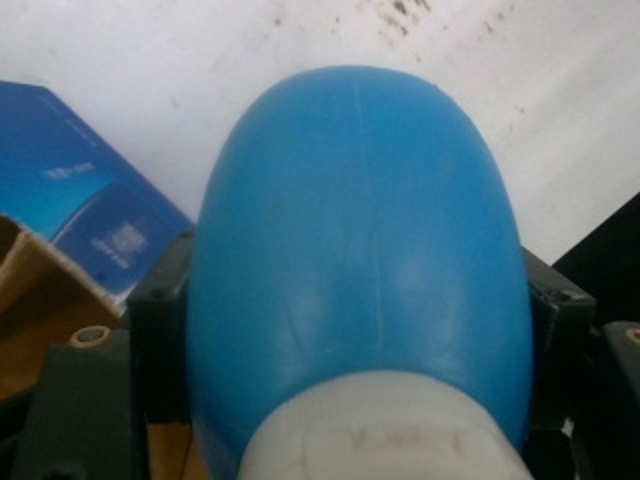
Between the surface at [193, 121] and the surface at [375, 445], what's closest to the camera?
The surface at [375, 445].
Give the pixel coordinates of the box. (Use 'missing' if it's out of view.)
[59, 189]
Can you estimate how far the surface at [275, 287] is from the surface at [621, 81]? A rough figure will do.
376 millimeters.
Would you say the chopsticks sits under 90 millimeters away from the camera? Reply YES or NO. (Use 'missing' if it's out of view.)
missing
